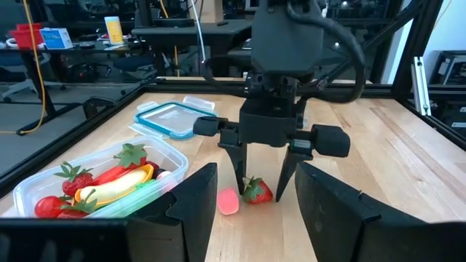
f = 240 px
How wide do my fingers need to spread to hold the strawberry at column 256, row 191? Answer: about 3.4 centimeters
What's the z-distance of the strawberry at column 256, row 191 from the camera? Answer: about 29.7 centimeters
